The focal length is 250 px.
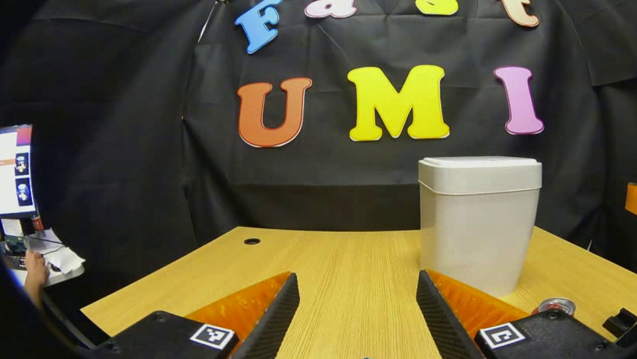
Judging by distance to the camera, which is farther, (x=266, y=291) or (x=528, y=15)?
(x=528, y=15)

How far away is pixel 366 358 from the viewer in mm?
235

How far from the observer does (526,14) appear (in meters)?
0.55

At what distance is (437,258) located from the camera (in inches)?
12.37

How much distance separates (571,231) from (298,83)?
1.20 meters

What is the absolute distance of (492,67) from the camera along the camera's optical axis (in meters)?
0.67

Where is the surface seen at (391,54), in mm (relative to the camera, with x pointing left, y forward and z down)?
(-240, 758, -510)

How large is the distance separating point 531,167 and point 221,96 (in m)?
0.99

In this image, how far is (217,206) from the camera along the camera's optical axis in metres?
0.92

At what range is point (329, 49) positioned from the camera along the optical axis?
2.636ft

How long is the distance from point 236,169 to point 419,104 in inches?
27.40

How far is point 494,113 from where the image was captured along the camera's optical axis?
0.68 meters

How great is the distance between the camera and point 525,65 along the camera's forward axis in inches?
23.66

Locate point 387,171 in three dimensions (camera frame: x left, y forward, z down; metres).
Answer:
(-0.221, 0.783, -0.030)

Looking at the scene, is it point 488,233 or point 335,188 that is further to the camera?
point 335,188

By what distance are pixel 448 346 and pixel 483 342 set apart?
24 mm

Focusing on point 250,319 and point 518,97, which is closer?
point 250,319
